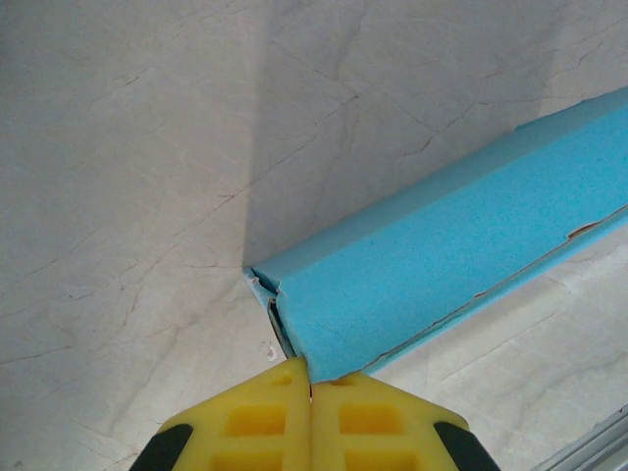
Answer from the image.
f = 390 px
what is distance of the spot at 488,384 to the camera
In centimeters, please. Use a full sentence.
The depth of the spot at 488,384 is 25.6 cm.

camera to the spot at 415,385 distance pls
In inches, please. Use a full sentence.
Looking through the camera, the spot at 415,385 is about 9.6 in away.

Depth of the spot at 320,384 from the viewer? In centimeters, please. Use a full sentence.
The depth of the spot at 320,384 is 7.7 cm.

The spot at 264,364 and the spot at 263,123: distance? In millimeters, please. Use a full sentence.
Going straight from the spot at 264,364 to the spot at 263,123 covers 138 mm.

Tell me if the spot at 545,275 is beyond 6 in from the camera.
Yes

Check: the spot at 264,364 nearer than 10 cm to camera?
No

